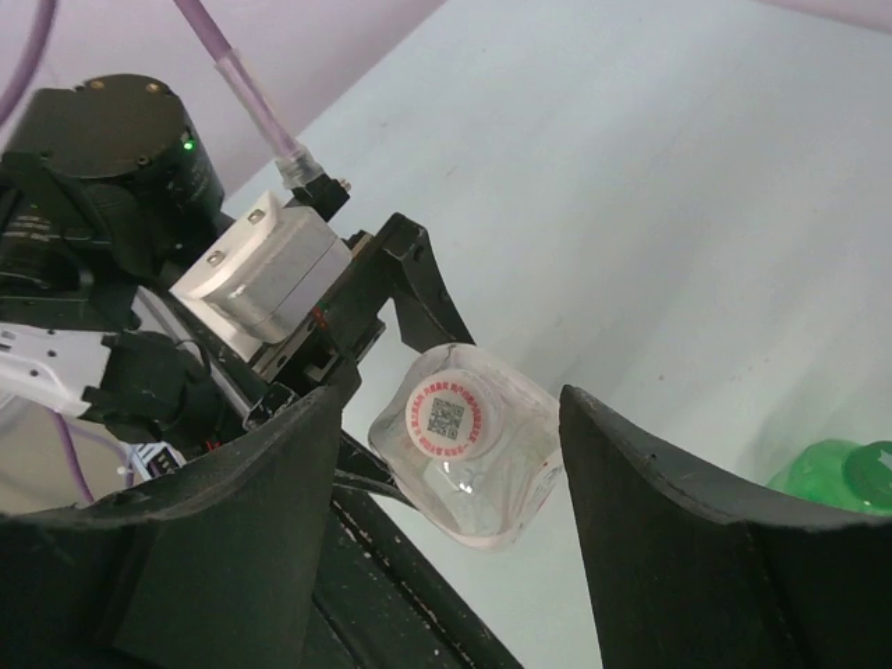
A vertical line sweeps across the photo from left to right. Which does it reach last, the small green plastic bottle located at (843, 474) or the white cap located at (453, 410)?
the small green plastic bottle
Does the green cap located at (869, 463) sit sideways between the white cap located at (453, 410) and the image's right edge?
yes
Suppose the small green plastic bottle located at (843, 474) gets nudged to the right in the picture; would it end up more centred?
no
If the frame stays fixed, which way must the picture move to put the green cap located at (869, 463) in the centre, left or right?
left
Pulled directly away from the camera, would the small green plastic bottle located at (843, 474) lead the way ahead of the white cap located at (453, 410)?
yes
